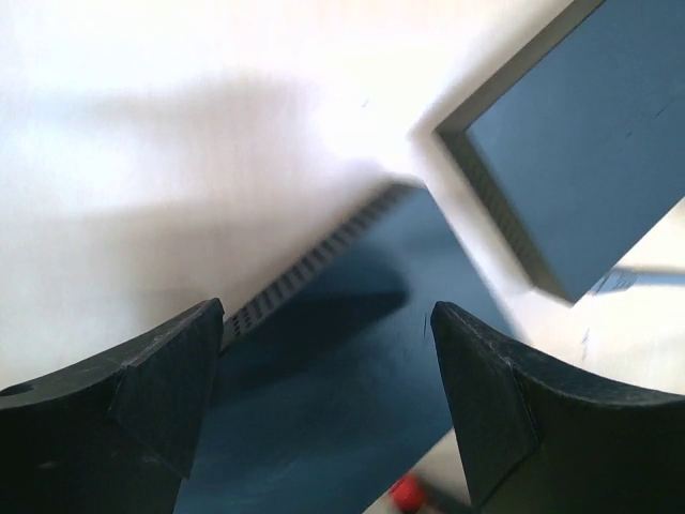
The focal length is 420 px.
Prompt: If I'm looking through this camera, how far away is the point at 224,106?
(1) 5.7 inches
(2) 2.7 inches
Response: (1)

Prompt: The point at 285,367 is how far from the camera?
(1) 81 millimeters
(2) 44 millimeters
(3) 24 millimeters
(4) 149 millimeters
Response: (4)

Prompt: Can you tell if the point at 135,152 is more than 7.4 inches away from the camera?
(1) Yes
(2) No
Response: (2)

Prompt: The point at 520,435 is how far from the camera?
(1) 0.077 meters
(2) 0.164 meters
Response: (1)

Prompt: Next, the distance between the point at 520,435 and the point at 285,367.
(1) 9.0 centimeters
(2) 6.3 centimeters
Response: (1)

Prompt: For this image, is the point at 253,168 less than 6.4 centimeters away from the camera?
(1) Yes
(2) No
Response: (2)

